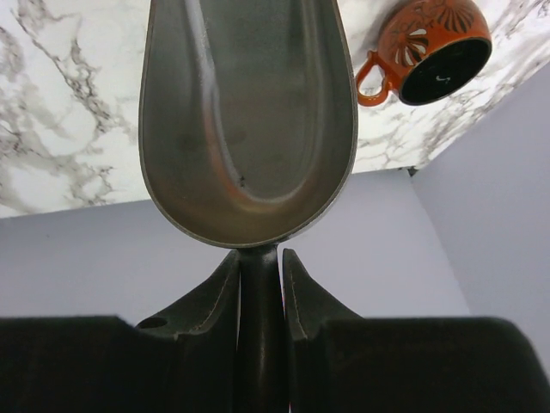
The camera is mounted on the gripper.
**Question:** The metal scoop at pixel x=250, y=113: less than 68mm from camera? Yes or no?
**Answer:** No

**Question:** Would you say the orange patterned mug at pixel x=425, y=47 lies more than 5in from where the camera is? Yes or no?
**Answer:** Yes

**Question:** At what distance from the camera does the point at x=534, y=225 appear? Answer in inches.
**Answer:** The point at x=534, y=225 sits about 17.6in away.

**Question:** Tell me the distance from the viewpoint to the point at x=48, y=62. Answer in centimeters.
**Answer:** The depth is 23.4cm.

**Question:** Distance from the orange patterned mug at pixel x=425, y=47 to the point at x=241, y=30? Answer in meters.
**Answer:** The distance is about 0.163m.

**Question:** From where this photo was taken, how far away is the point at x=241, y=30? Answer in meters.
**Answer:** Estimated at 0.143m.

